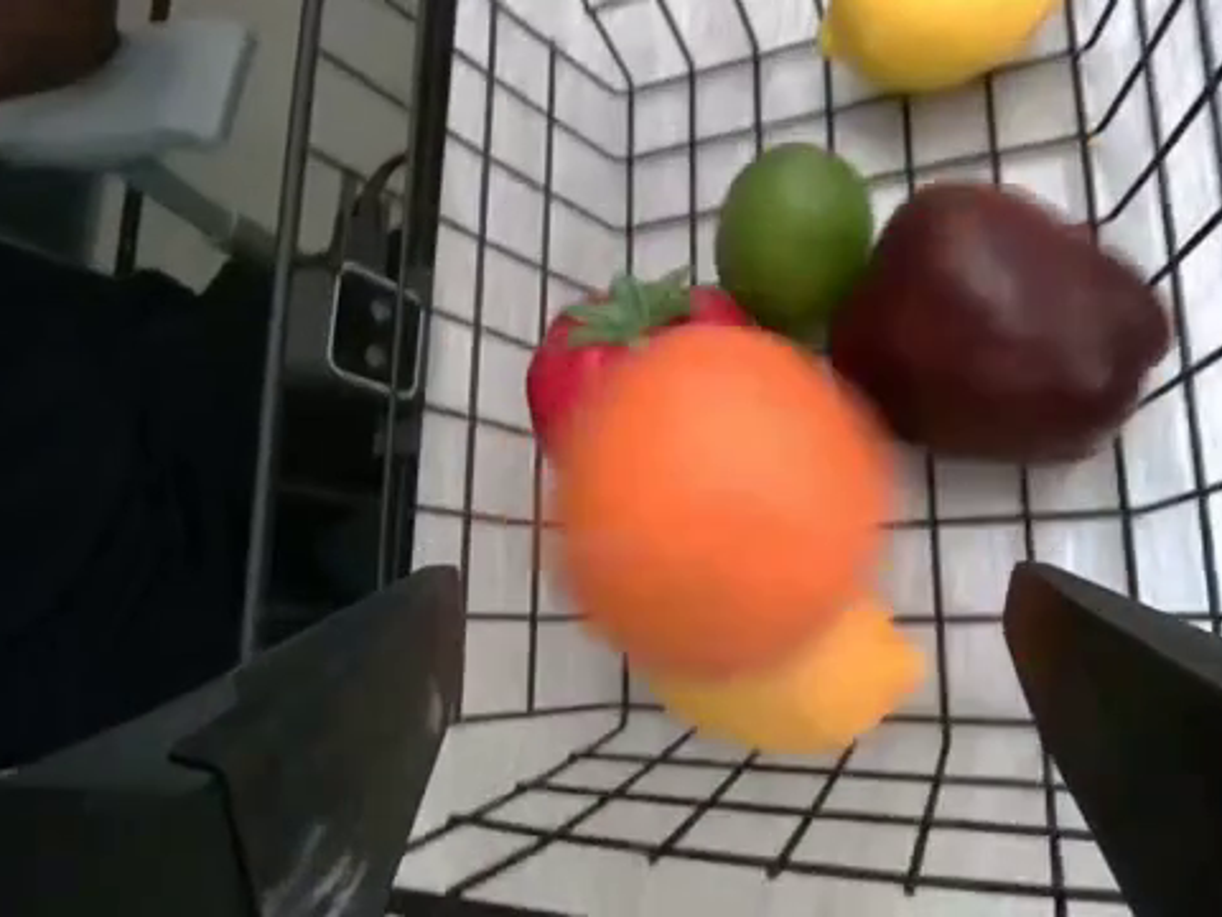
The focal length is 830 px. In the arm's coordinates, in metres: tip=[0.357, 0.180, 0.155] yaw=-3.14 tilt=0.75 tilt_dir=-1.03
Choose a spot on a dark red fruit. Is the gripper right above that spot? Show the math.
Dark red fruit: at (994, 322)
Going straight down, the gripper lands at: (922, 651)
Gap right in the image ≈ 0.032 m
Gap up in the image ≈ 0.070 m
Image right, in the arm's axes = (cos(yaw), sin(yaw)) = (cos(-3.14), sin(-3.14)) = (-1.000, -0.002)
Image up, in the arm's axes = (-sin(yaw), cos(yaw)) = (0.002, -1.000)
Move = gap right × image right + gap up × image up = 0.032 × (-1.000, -0.002) + 0.070 × (0.002, -1.000) = (-0.032, -0.070) m
Target = tip + move = (0.357, 0.180) + (-0.032, -0.070) = (0.325, 0.110) m
Length of the move = √((-0.032)² + (-0.070)²) = 0.077 m
Lined up (within 0.02 m)? 0.077 ≥ 0.02, so no
